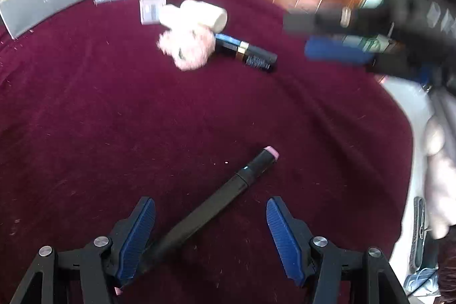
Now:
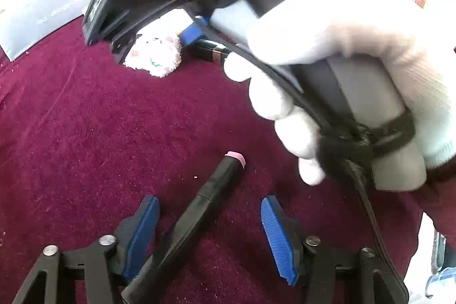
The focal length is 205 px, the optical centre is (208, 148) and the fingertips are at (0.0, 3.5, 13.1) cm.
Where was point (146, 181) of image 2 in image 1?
[181, 164]
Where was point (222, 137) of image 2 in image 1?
[254, 129]
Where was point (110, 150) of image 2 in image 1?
[140, 135]
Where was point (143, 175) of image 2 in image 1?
[178, 159]
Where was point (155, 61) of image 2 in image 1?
[183, 54]
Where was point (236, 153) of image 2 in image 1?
[268, 146]
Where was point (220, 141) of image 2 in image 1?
[254, 133]
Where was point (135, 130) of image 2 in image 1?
[165, 117]
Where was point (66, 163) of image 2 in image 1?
[92, 146]
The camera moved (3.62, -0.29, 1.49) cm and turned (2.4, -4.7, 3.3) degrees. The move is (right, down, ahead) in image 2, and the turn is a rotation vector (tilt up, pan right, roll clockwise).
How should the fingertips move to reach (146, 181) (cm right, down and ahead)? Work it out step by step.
In image 1: (181, 164)
Lens distortion: small
With the camera's turn undone = (181, 164) rotated by (-2.4, 4.7, -3.3) degrees = (199, 174)
Shift in x = 199 − 146 = 53 px
Pixels from centre = 199 − 208 = -9 px
Depth = (focal length × move right − pixels from centre × move ahead) ÷ shift = (205 × 3.62 − (-9) × 1.49) ÷ 53 = (742.1 − (-13.41)) ÷ 53 = 755.51 ÷ 53 = 14.3 cm
Right of the camera ≈ -4.5 cm
Down from the camera ≈ 2.3 cm
From the fingertips = (right, down, depth) − fingertips = (-4.5, 2.3, 14.3) − (0.0, 3.5, 13.1) = (-4.5, -1.2, 1.2) cm
Between the fingers? maybe
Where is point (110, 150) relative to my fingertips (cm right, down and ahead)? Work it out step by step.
In image 1: (140, 135)
Lens distortion: too large to triangulate
Depth ≈ 14.7 cm
Right of the camera ≈ -7.7 cm
Down from the camera ≈ 0.1 cm
From the fingertips = (right, down, depth) − fingertips = (-7.7, 0.1, 14.7) − (0.0, 3.5, 13.1) = (-7.7, -3.4, 1.6) cm
Between the fingers? no
